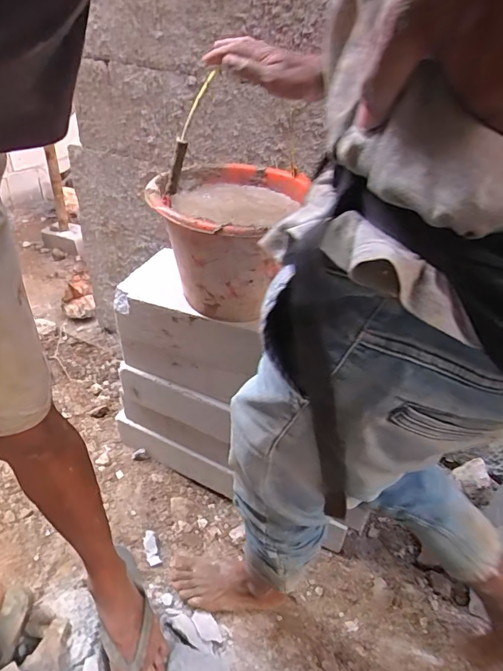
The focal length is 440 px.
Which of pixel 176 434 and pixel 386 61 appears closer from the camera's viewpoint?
pixel 386 61

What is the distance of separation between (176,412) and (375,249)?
0.70 metres

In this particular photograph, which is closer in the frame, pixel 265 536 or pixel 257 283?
pixel 265 536

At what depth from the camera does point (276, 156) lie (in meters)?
0.87

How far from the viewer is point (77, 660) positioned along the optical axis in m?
0.73

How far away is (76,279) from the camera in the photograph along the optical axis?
4.856 ft

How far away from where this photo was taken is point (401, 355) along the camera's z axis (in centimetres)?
28.2

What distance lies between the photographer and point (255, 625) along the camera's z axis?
0.79m

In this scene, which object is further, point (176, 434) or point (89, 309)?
point (89, 309)

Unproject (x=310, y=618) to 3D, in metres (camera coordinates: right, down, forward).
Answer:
(0.109, 0.522, 0.806)

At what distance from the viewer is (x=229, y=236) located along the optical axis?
22.56 inches

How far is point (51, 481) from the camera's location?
588 millimetres

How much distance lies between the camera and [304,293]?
282mm

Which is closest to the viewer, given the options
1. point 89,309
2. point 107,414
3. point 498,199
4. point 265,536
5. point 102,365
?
point 498,199

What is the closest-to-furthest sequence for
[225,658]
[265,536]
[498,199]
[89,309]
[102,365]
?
[498,199]
[265,536]
[225,658]
[102,365]
[89,309]

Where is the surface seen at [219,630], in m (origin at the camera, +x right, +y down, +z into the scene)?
(-0.058, 0.526, 0.781)

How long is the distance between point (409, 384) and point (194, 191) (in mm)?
560

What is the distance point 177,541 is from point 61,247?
1.29 m

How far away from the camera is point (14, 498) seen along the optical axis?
93.6 centimetres

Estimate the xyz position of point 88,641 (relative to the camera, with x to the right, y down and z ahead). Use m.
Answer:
(-0.280, 0.525, 0.749)

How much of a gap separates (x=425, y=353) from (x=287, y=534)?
338 millimetres

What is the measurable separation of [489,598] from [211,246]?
64.5cm

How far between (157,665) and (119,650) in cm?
6.8
